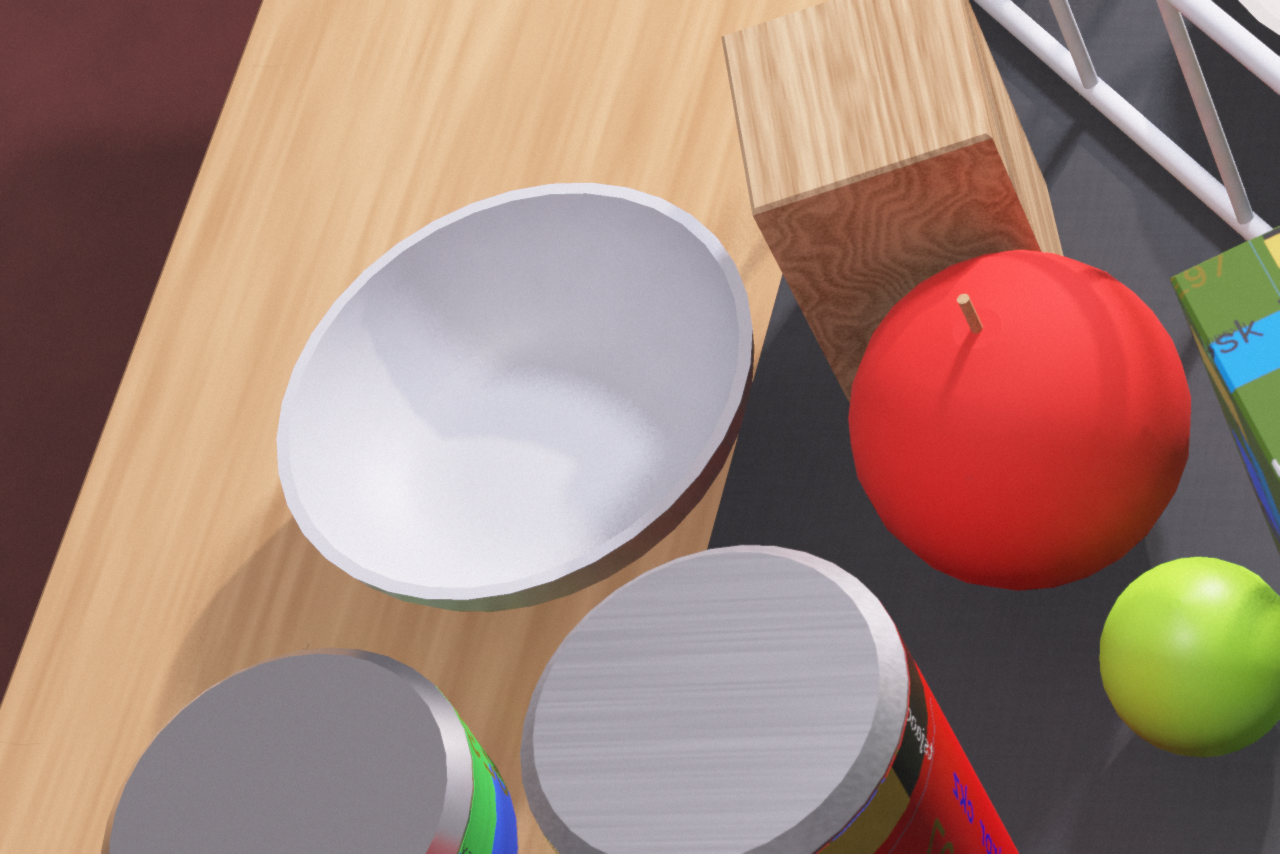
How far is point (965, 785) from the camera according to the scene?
0.748 m

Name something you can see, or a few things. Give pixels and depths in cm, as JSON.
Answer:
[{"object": "ball", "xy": [1195, 657], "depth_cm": 78.5}, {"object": "block", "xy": [879, 157], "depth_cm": 83.0}]

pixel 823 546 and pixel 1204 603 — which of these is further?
pixel 823 546

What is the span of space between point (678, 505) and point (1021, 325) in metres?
0.092

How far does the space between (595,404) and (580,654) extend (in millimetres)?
182

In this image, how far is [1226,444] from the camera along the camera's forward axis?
857 millimetres

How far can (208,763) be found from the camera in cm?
85.8

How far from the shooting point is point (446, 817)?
829 millimetres

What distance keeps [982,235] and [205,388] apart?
21.8 cm

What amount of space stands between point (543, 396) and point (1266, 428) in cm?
35.0

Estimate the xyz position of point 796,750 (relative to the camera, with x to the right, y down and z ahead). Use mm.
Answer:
(28, 57, 714)

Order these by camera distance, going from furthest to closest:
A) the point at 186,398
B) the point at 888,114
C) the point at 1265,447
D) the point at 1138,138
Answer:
the point at 186,398 > the point at 1138,138 > the point at 888,114 > the point at 1265,447

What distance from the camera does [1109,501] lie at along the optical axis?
811 millimetres

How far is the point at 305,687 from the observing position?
0.861m

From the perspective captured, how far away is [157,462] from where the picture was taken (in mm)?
962

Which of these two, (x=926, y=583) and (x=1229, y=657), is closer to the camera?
(x=1229, y=657)

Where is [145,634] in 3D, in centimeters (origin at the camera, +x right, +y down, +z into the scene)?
(-11.4, 4.8, 93.2)

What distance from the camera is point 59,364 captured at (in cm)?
216.5
